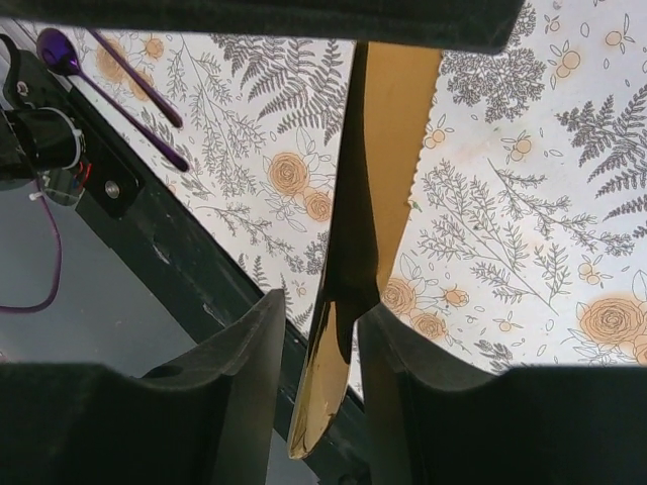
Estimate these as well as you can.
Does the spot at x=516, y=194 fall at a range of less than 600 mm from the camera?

Yes

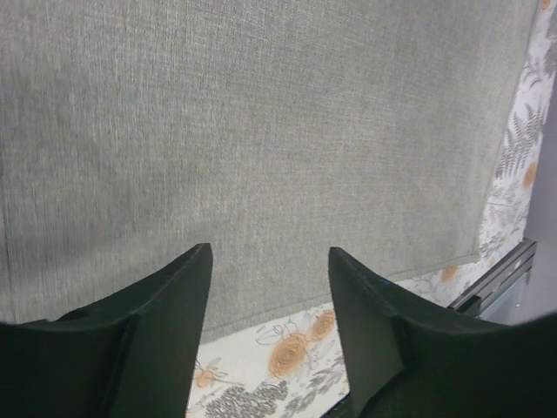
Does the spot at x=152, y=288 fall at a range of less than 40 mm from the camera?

No

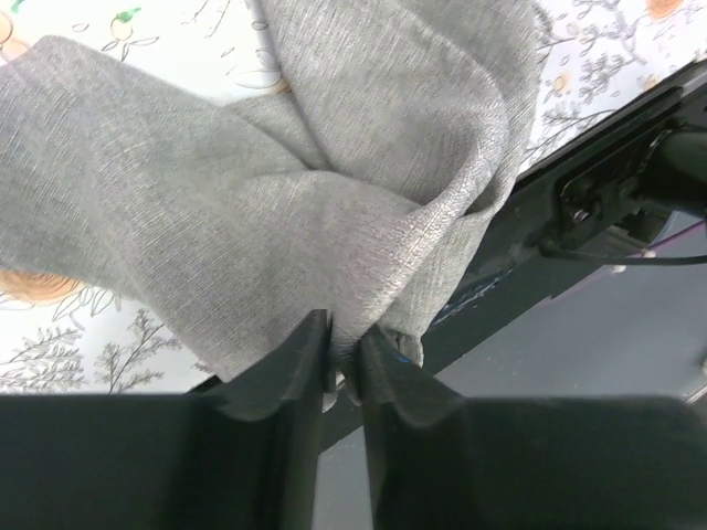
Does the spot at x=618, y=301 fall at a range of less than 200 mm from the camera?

No

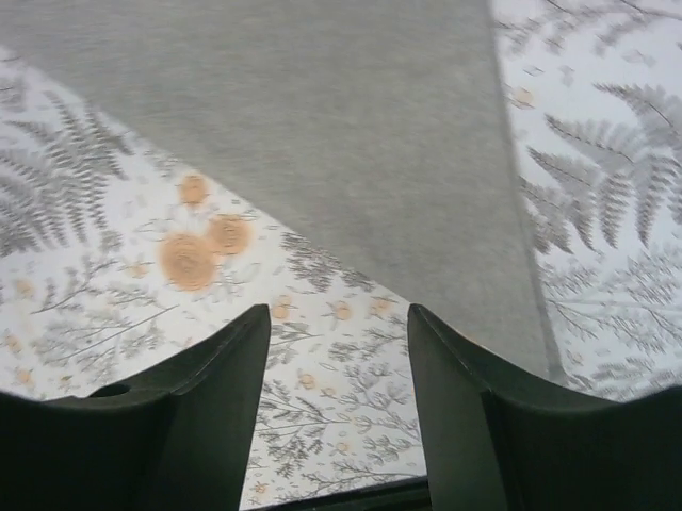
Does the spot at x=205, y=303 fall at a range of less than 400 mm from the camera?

Yes

